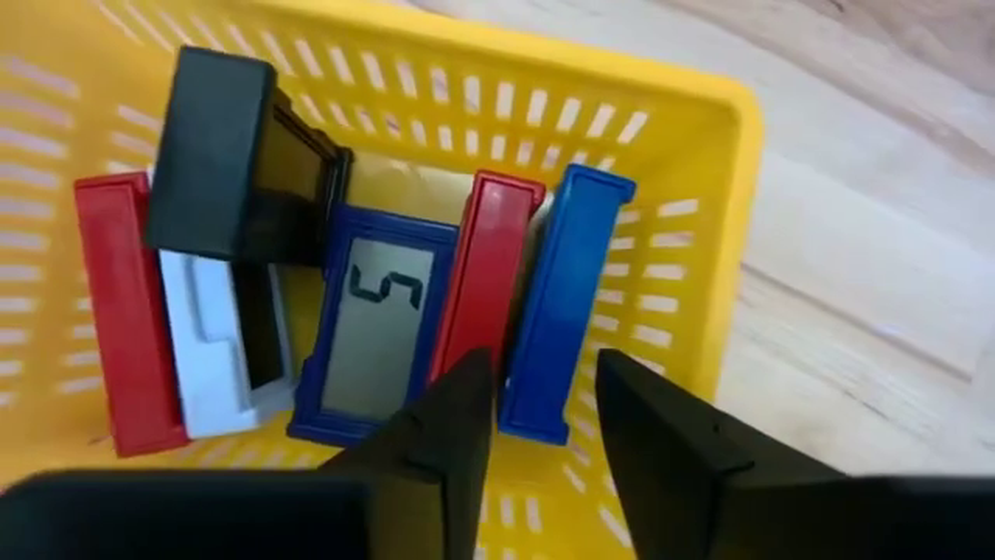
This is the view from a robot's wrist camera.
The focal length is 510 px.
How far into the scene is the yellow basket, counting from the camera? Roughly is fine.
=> Roughly 4 in
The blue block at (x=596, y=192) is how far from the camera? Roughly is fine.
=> Roughly 4 in
